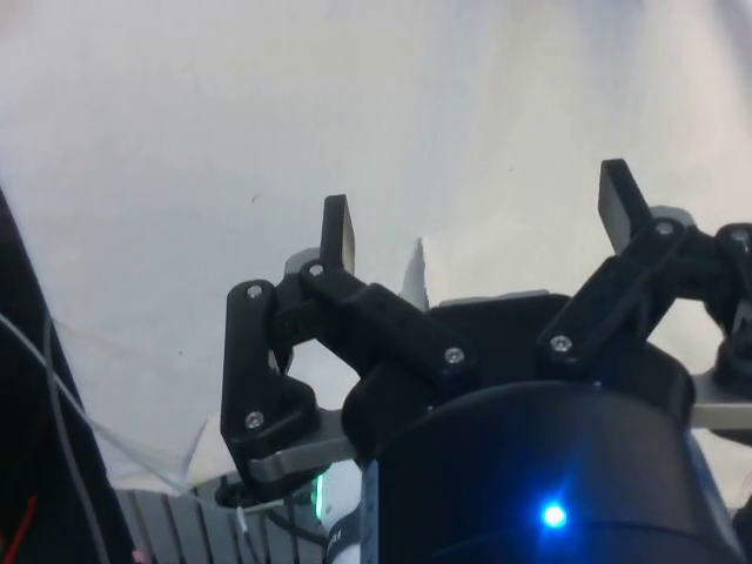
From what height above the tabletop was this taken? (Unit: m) The camera is at 0.535 m.
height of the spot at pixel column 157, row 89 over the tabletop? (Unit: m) It's 0.000 m up.
